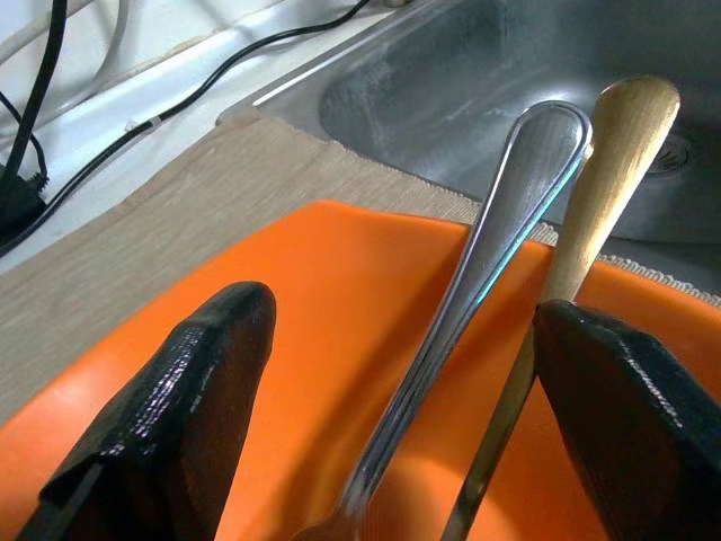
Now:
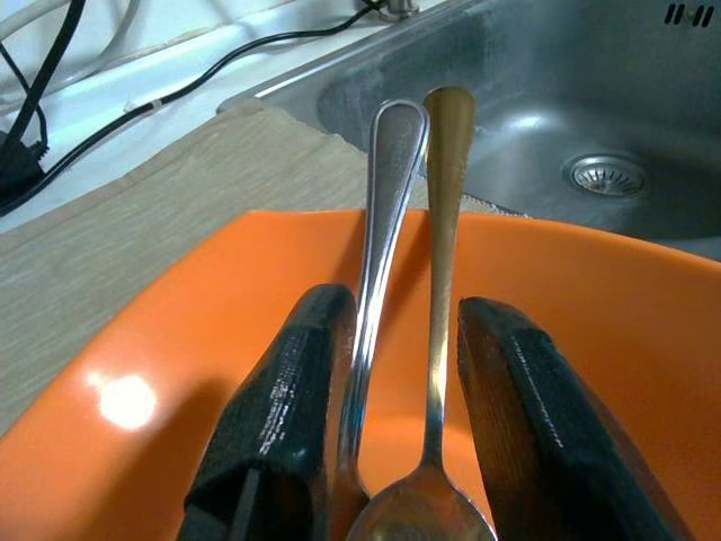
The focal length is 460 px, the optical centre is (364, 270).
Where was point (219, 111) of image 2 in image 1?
[217, 122]
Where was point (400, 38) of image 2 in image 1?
[407, 24]
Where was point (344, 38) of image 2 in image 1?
[346, 31]
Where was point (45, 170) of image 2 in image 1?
[47, 202]
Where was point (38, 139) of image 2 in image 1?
[38, 170]
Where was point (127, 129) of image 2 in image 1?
[129, 149]
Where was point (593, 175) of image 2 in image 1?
hidden
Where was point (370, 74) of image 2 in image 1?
[375, 67]
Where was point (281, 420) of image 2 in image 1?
on the gripper
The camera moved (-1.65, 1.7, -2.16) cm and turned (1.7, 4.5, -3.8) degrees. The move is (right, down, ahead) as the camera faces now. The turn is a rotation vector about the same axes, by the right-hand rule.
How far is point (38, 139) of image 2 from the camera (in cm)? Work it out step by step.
In image 1: (38, 170)
Lens distortion: small
With the camera's turn undone = (38, 170) rotated by (-1.7, -4.5, 3.8) degrees = (-9, 155)
Disparity in x = -9 - 38 = -47 px
Pixels from centre = -9 - 364 = -373 px
Depth = (focal length * move right - pixels from centre * move ahead) / disparity = (460 * (-1.65) - (-373) * (-2.16)) / (-47) = (-759 - 805.68) / (-47) = -1564.68 / (-47) = 33.3 cm
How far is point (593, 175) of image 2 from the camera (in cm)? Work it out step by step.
In image 1: hidden, so can't triangulate
Depth by eye ~ 57.3 cm
